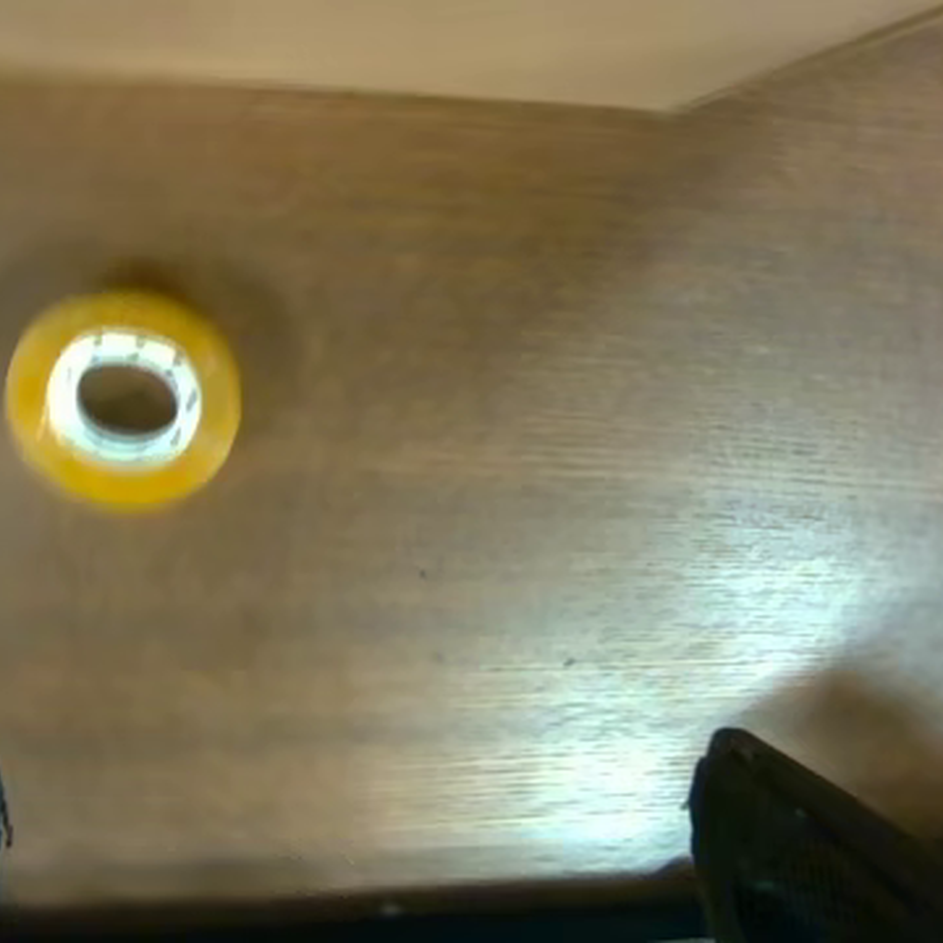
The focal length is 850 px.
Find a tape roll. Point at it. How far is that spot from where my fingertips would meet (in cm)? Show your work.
Where the fingertips would meet: at (348, 775), depth ≈ 9.5 cm
Tape roll: at (129, 470), depth ≈ 21.6 cm
Ahead = object depth − fingertip depth = 21.6 − 9.5 = 12.1 cm
Right of the fingertips ≈ -5.7 cm
Down from the fingertips ≈ -3.5 cm
Total distance = √(ahead² + right² + down²) = √(12.1² + (-5.7)² + (-3.5)²) = 13.8 cm
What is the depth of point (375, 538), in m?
0.245
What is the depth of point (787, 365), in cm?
24.6
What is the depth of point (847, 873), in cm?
6.7
